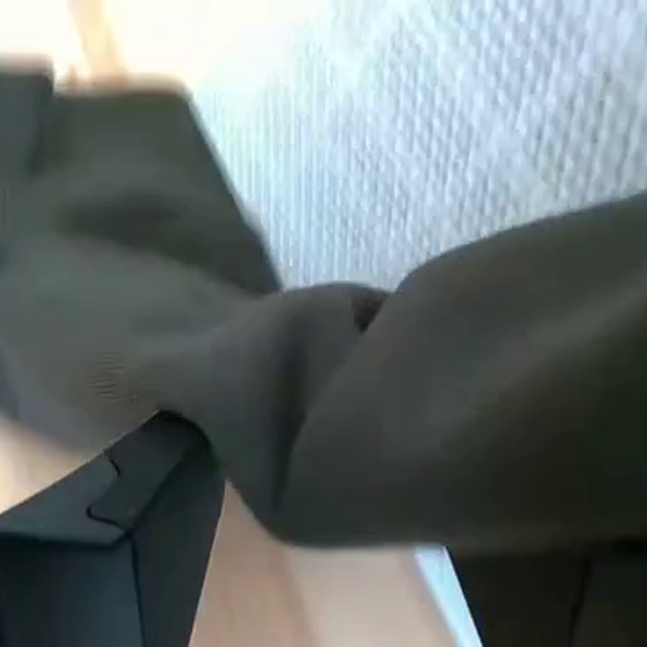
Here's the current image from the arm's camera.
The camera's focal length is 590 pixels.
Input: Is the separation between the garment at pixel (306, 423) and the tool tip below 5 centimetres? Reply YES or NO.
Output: YES
